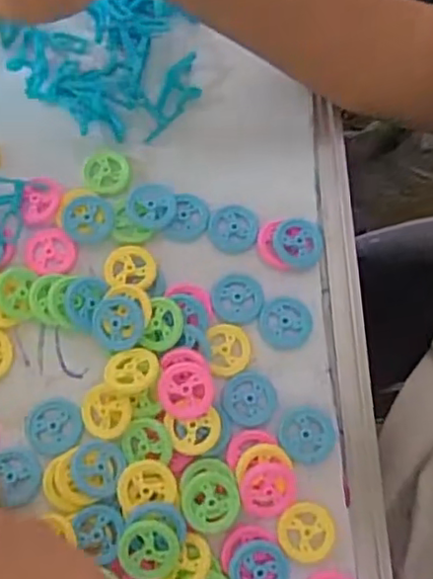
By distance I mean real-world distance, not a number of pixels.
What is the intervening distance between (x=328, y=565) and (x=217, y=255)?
180 mm

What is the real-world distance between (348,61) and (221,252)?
125 millimetres

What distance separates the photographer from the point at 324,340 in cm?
35.7

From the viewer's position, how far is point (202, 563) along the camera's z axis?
0.300 metres

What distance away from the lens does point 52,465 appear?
31.9cm

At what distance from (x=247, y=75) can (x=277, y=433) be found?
235 mm

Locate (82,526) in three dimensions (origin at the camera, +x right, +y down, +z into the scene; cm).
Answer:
(-6.8, 12.1, 30.8)

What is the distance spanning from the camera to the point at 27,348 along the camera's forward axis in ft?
1.129

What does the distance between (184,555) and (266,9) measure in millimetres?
281

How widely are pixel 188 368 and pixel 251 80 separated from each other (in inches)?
8.08

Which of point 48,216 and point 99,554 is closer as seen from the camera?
point 99,554

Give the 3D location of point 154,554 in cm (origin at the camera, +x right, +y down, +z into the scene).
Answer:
(-3.1, 13.1, 29.7)

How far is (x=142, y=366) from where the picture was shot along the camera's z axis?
1.090 ft

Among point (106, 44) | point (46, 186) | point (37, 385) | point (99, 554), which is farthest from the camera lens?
point (106, 44)

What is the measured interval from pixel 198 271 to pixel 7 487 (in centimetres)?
15.7

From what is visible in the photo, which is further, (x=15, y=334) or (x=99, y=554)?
(x=15, y=334)

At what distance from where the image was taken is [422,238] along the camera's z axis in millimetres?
568

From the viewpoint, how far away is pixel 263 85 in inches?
16.77

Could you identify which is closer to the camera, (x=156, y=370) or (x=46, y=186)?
(x=156, y=370)

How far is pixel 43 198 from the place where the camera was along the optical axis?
373 mm

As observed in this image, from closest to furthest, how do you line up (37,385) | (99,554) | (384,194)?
(99,554) → (37,385) → (384,194)

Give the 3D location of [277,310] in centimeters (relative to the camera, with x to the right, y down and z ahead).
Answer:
(3.5, 1.4, 36.0)

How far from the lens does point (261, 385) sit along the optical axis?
0.344 m
